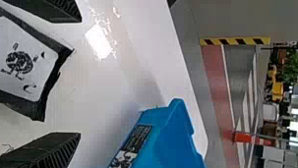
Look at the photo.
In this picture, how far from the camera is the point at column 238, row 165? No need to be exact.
Roughly 544 centimeters
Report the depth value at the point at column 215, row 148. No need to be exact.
Roughly 355 centimeters
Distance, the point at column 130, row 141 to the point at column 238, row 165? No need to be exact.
Roughly 594 centimeters
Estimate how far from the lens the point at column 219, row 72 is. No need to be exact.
Roughly 358 centimeters
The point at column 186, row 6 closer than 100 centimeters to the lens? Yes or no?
No
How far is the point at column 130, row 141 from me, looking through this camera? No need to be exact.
Roughly 36 centimeters
